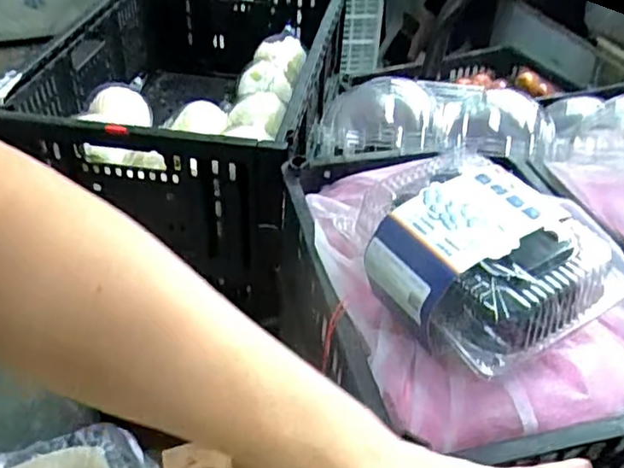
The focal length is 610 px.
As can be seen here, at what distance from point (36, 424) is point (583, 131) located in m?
1.167

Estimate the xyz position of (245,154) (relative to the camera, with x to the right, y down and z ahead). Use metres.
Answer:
(-0.075, -0.089, 0.681)

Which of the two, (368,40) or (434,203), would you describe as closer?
(434,203)

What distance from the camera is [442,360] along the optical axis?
0.447m

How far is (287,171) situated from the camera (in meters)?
0.628

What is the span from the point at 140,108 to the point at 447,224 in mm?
636

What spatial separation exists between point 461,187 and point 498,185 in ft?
0.094

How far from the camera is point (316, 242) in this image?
535 millimetres

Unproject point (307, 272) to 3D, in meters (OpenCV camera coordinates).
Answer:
(-0.005, 0.039, 0.624)

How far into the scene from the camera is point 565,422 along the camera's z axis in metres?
0.423

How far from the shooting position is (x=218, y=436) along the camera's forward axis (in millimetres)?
233

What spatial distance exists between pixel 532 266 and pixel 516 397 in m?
0.097

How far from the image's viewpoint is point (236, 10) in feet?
3.988

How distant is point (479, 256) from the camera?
40.4 centimetres

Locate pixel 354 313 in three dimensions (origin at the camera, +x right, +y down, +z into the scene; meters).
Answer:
(0.033, 0.062, 0.481)

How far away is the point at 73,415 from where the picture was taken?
1.242 metres

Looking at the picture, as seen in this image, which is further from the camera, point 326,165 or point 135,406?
point 326,165

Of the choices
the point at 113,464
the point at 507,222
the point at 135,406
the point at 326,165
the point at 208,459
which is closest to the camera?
the point at 135,406

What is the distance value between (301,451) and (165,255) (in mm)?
97

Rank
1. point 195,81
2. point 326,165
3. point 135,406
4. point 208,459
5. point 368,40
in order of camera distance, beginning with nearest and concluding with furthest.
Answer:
point 135,406
point 326,165
point 208,459
point 195,81
point 368,40

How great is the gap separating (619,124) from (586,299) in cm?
20.4

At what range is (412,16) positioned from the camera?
7.297 feet

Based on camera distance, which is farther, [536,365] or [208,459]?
[208,459]
